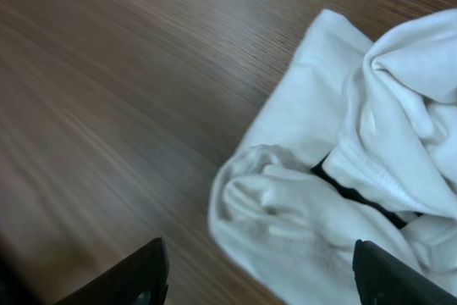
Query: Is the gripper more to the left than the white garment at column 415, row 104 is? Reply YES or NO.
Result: YES
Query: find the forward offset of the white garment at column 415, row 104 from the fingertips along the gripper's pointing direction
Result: The white garment at column 415, row 104 is 8.1 cm ahead.
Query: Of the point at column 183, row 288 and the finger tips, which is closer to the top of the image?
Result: The finger tips are nearer the top of the image than the point at column 183, row 288.
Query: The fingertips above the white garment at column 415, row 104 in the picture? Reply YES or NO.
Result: NO.
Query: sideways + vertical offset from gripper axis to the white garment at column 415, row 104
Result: Move 8.4 cm to the right and 3.1 cm up.
